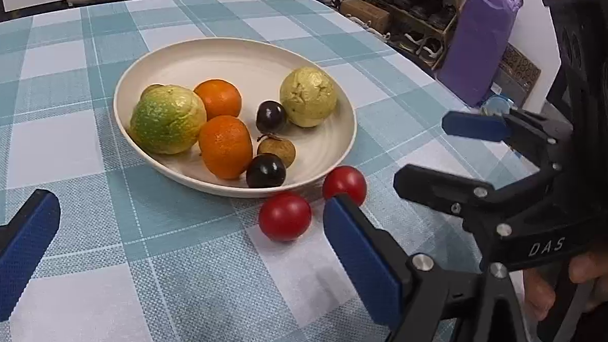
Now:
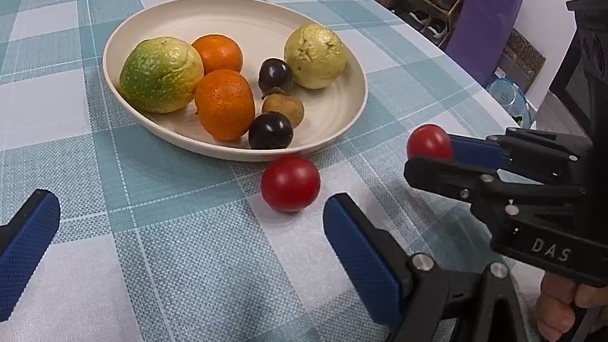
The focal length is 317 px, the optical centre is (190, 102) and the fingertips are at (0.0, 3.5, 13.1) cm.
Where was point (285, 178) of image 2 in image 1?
[279, 212]
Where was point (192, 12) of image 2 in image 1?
[194, 54]
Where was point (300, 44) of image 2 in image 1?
[294, 88]
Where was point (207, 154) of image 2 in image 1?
[210, 192]
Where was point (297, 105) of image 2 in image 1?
[288, 150]
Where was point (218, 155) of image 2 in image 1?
[220, 193]
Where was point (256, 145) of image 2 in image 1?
[253, 184]
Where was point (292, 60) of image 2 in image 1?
[287, 102]
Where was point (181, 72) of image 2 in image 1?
[186, 119]
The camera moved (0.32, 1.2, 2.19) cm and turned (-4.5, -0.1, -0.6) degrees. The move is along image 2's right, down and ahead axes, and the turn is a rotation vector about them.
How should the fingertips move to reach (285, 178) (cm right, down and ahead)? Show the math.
Match in image 1: (279, 212)
Lens distortion: small
Corrected for the turn = (279, 212) rotated by (4.5, 0.1, 0.6) degrees = (276, 186)
Parallax in x = 276 - 285 = -9 px, too small to triangulate
Estimated depth ≈ 14.8 cm
Right of the camera ≈ 4.6 cm
Down from the camera ≈ 3.8 cm
From the fingertips = (right, down, depth) - fingertips = (4.6, 3.8, 14.8) - (0.0, 3.5, 13.1) = (4.6, 0.3, 1.7) cm
Between the fingers? no
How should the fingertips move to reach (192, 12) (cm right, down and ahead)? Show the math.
Match in image 1: (194, 54)
Lens distortion: too large to triangulate
Estimated depth ≈ 30.0 cm
Right of the camera ≈ 0.2 cm
Down from the camera ≈ -8.7 cm
From the fingertips = (right, down, depth) - fingertips = (0.2, -8.7, 30.0) - (0.0, 3.5, 13.1) = (0.2, -12.2, 16.9) cm
Between the fingers? no
